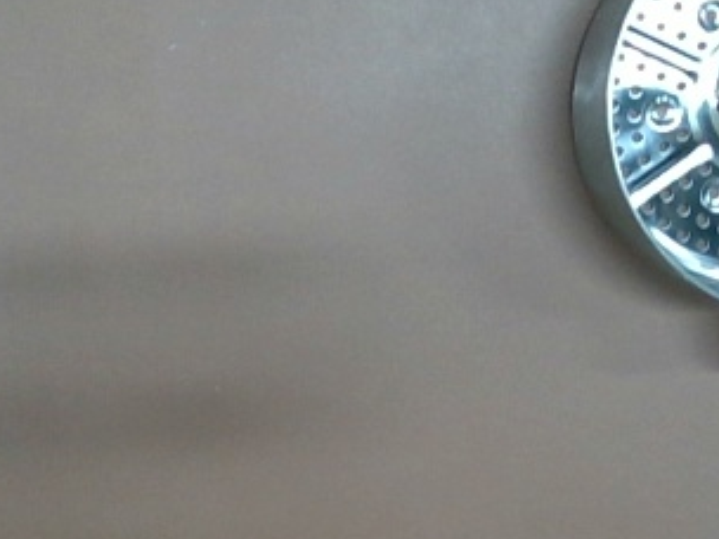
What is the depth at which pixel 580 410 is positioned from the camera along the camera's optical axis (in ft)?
1.972

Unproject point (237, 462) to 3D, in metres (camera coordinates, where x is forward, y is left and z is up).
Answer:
(0.603, 0.082, -0.129)

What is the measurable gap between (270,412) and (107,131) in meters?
0.208

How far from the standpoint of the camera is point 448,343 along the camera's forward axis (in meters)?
0.593

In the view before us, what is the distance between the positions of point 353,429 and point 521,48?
26.2 centimetres

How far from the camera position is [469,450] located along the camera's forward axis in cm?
60.4

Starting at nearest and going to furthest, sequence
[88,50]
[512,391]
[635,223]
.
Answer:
[635,223]
[88,50]
[512,391]

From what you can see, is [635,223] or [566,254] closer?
[635,223]

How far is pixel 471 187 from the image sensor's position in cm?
57.7

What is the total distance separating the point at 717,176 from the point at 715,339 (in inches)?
4.10

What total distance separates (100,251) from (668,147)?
360 millimetres

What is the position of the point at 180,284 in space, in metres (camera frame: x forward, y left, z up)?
(0.583, 0.115, -0.010)

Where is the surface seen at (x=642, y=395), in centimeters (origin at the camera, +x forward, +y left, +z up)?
(60.0, -18.3, -8.3)

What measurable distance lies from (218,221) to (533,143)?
0.660 ft

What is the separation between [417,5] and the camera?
55.9 cm

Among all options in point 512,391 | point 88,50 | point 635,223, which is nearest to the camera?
point 635,223

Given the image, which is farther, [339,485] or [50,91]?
[339,485]

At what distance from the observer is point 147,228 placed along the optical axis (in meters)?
0.577

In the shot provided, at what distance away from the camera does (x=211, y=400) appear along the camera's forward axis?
0.596 m

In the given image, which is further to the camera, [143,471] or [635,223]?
[143,471]

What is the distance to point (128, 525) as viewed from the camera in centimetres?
60.9

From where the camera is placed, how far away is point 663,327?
1.948 feet

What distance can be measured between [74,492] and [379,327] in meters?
0.236
